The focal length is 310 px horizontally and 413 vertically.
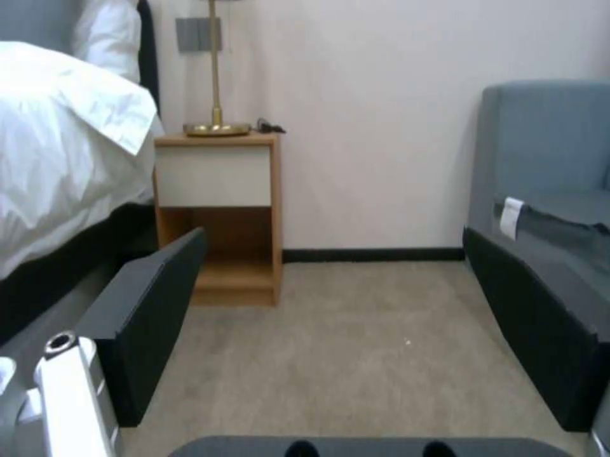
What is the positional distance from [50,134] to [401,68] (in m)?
1.136

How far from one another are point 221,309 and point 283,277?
0.951 ft

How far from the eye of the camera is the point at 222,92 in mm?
1247

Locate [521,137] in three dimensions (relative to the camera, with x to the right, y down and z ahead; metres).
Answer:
(0.785, -0.260, 1.134)

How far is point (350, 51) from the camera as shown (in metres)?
1.221

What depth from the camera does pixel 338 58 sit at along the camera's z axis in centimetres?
122.6

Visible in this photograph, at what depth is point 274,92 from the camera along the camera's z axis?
4.105 ft

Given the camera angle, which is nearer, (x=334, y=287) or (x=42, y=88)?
(x=42, y=88)

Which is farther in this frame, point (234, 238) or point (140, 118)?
point (234, 238)

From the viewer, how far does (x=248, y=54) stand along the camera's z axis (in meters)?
1.220

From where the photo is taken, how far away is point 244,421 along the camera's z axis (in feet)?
2.265

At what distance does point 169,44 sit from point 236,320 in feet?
2.765

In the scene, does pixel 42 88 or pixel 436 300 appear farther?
pixel 436 300

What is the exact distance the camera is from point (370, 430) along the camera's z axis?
67.9 centimetres

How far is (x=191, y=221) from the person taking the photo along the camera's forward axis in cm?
128.3

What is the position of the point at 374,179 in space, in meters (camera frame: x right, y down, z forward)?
(0.285, -0.167, 1.331)

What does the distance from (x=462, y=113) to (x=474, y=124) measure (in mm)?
64

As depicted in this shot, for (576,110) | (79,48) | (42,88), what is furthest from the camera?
(576,110)

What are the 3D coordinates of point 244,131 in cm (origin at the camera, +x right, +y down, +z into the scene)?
(-21.3, -25.5, 105.4)

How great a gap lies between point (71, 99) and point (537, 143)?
4.715 feet

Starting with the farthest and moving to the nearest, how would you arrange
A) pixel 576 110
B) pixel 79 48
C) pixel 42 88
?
pixel 576 110 → pixel 79 48 → pixel 42 88

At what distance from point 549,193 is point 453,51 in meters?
0.534

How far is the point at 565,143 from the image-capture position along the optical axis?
1.122 m
